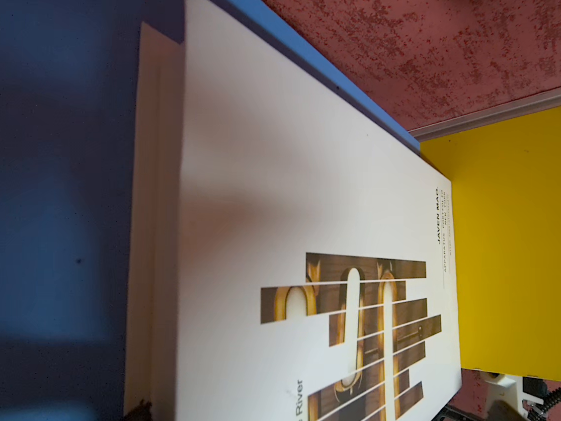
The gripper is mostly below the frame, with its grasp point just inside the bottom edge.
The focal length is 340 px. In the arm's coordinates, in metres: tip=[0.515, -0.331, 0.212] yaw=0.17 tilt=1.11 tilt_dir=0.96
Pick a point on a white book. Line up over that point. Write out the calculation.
White book: at (302, 223)
Spot straight below the gripper: (270, 409)
Gap right in the picture ≈ 0.012 m
Gap up in the picture ≈ 0.058 m
Picture right, in the arm's axes = (cos(yaw), sin(yaw)) = (cos(0.17), sin(0.17)) = (0.986, 0.169)
Picture up, in the arm's axes = (-sin(yaw), cos(yaw)) = (-0.169, 0.986)
Move = gap right × picture right + gap up × picture up = 0.012 × (0.986, 0.169) + 0.058 × (-0.169, 0.986) = (0.002, 0.059) m
Target = tip + move = (0.515, -0.331) + (0.002, 0.059) = (0.517, -0.272) m
Length of the move = √(0.002² + 0.059²) = 0.059 m
Lined up before moving (within 0.02 m)? 0.059 ≥ 0.02, so no
